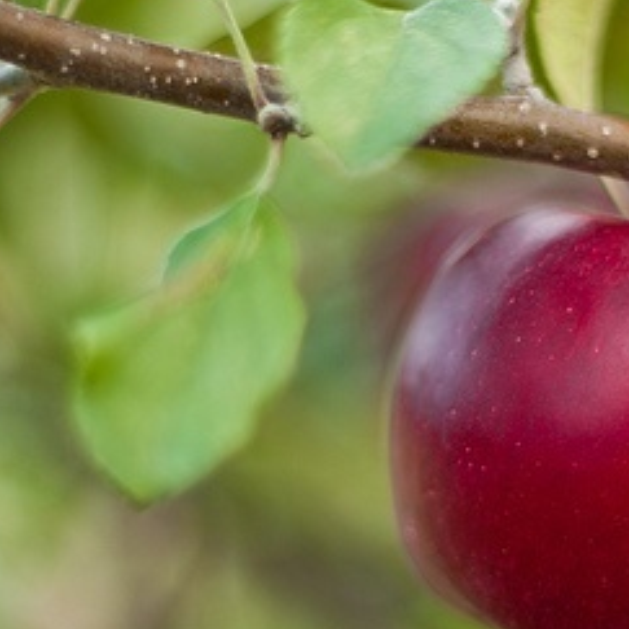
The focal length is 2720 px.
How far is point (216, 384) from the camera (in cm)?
38.0
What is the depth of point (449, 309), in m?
0.44
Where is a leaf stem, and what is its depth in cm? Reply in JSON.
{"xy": [242, 50], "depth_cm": 38.2}
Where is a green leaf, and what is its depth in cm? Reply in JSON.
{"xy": [192, 355], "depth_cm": 38.2}
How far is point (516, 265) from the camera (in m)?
0.43
